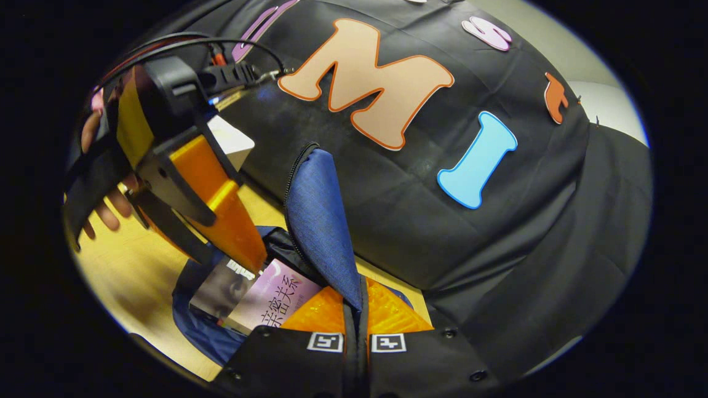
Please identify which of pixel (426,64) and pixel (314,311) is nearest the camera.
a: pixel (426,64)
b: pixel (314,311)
b
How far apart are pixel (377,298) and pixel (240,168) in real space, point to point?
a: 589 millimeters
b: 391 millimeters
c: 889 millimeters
a
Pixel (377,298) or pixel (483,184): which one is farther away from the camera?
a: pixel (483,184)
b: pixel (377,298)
a
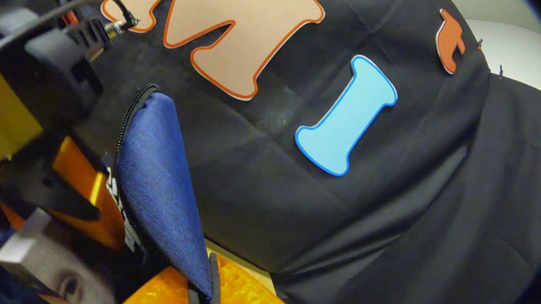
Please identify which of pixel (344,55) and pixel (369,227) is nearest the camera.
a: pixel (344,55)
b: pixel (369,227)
a
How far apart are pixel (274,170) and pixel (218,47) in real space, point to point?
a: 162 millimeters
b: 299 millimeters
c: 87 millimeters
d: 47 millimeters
b
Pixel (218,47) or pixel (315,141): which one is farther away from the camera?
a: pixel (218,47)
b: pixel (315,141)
b
